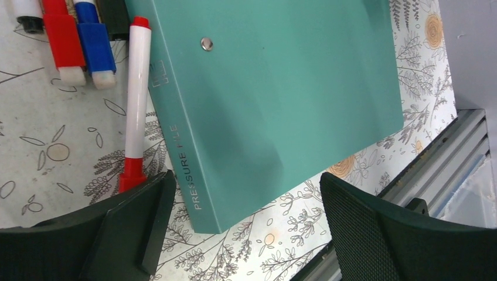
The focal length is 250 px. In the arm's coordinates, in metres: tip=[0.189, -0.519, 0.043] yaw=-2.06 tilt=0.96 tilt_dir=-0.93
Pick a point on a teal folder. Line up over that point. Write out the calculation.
Teal folder: at (276, 102)
Going straight down, the gripper lands at: (236, 172)
Gap right in the image ≈ 0.034 m
Gap up in the image ≈ 0.047 m
Image right, in the arm's axes = (cos(yaw), sin(yaw)) = (cos(-2.06), sin(-2.06)) = (-0.470, -0.883)
Image up, in the arm's axes = (-sin(yaw), cos(yaw)) = (0.883, -0.470)
Move = gap right · image right + gap up · image up = 0.034 · (-0.470, -0.883) + 0.047 · (0.883, -0.470) = (0.026, -0.052) m
Goal = tip + move = (0.189, -0.519) + (0.026, -0.052) = (0.215, -0.571) m
Distance to move = √(0.026² + (-0.052)²) = 0.058 m
Already lined up (within 0.02 m)? 0.058 ≥ 0.02, so no
